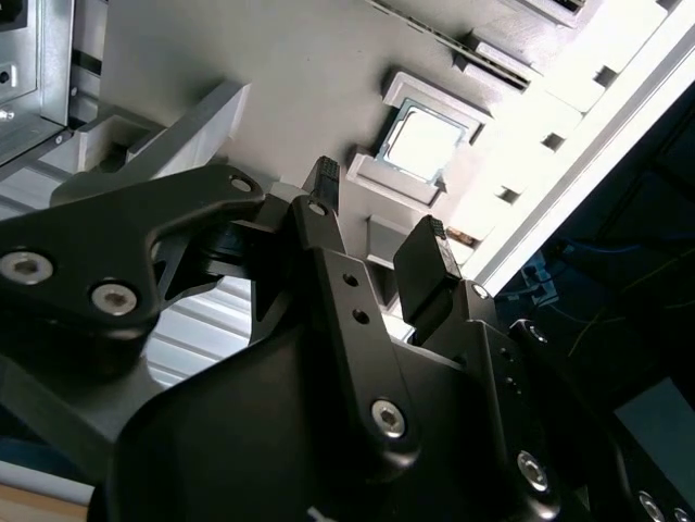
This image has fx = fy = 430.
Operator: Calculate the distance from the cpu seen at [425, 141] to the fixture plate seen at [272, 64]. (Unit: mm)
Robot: Around 91 mm.
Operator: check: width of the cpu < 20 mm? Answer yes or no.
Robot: No.
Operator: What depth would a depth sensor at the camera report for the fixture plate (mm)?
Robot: Around 225 mm.
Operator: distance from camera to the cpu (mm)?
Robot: Around 232 mm.
